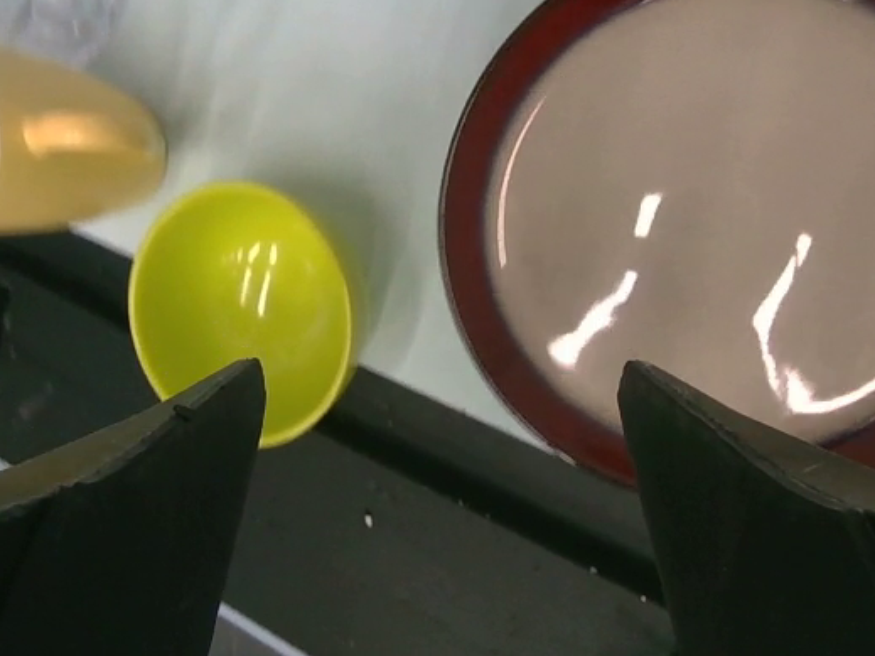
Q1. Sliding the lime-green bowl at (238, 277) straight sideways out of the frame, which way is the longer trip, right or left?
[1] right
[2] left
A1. [1]

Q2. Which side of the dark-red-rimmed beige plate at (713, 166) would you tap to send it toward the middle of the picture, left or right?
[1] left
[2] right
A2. [2]

